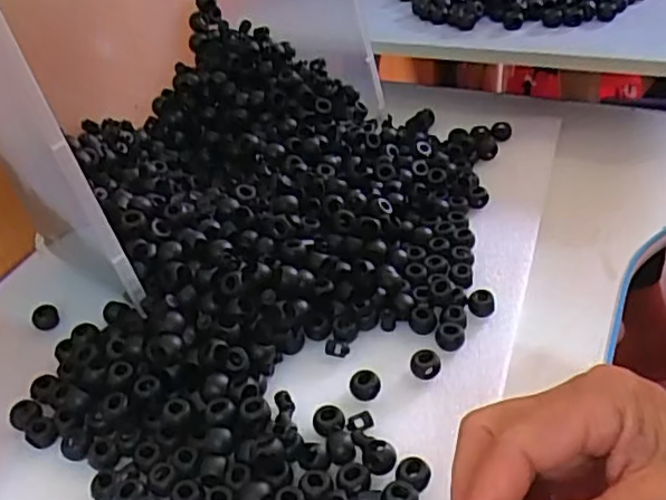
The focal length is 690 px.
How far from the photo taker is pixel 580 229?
0.51m

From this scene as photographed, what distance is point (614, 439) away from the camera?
251mm

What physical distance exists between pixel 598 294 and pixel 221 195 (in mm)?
272

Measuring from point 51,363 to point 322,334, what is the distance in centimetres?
17.6

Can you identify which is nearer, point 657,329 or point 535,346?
point 535,346

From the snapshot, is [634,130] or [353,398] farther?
[634,130]

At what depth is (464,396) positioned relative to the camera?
15.66 inches

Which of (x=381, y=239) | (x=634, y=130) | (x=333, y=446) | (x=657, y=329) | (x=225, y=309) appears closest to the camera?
(x=333, y=446)

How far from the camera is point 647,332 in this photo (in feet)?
3.41

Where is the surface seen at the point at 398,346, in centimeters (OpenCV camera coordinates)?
(4.1, 6.1, 43.7)

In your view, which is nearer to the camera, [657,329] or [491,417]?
[491,417]

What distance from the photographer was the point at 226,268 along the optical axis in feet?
1.42

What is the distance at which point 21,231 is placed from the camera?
54.4 centimetres

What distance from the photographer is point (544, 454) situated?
0.824 feet

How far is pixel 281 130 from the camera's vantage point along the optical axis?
560mm

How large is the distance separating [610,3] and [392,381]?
1.491ft

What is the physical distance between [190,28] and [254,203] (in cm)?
22.2

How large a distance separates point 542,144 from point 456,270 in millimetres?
198

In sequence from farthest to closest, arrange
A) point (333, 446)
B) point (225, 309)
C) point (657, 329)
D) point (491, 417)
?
point (657, 329) → point (225, 309) → point (333, 446) → point (491, 417)

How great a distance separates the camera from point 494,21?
65.7cm

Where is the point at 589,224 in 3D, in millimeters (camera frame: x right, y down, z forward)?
(192, -19, 516)

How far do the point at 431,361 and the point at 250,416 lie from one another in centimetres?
11.0

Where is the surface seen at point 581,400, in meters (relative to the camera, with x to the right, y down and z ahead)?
(0.093, 0.056, 0.258)
